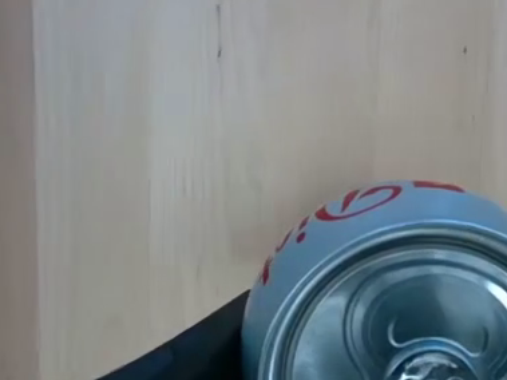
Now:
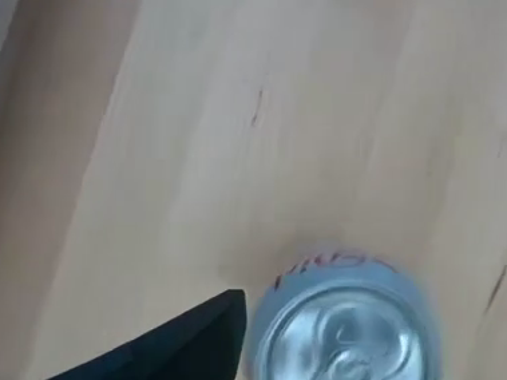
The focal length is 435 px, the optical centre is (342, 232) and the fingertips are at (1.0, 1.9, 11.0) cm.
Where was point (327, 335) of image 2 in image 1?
[372, 338]
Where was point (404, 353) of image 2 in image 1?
out of view
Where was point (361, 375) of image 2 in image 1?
out of view
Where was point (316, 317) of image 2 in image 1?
[342, 312]
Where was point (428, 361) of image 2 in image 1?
out of view
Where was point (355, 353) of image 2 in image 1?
[430, 359]
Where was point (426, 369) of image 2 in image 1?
out of view
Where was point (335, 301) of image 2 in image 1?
[369, 273]
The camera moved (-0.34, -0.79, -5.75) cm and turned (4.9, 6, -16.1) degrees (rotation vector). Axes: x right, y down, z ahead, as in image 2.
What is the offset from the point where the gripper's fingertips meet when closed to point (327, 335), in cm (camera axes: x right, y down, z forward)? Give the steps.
In image 1: (372, 338)
Lens distortion: small
With the camera's turn undone = (372, 338) rotated by (-4.9, -6, 16.1) degrees = (290, 376)
Shift in y = 376 - 335 = 41 px
Pixels from centre = 376 - 232 = 144 px
Depth = (focal length × move down - pixels from centre × move ahead) / shift = (435 × (-0.79) - 144 × (-5.75)) / 41 = (-343.65 - (-828)) / 41 = 484.35 / 41 = 11.8 cm
Right of the camera = (x - centre x) × depth / focal length = (327 - 342) × 11.8 / 435 = -0.4 cm
Down from the camera = (y - centre y) × depth / focal length = (335 - 232) × 11.8 / 435 = 2.8 cm
Offset = (right, down, depth) - fingertips = (-0.4, 2.8, 11.8) - (1.0, 1.9, 11.0) = (-1.4, 0.9, 0.8) cm
Between the fingers? maybe
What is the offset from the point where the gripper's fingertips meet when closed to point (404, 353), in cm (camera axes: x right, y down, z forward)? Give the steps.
In image 1: out of view, so can't triangulate
Estimated depth ≈ 12.3 cm
Right of the camera = (x - centre x) × depth / focal length = (404 - 342) × 12.3 / 435 = 1.8 cm
Down from the camera = (y - centre y) × depth / focal length = (353 - 232) × 12.3 / 435 = 3.4 cm
Offset = (right, down, depth) - fingertips = (1.8, 3.4, 12.3) - (1.0, 1.9, 11.0) = (0.8, 1.5, 1.3) cm
Between the fingers? no
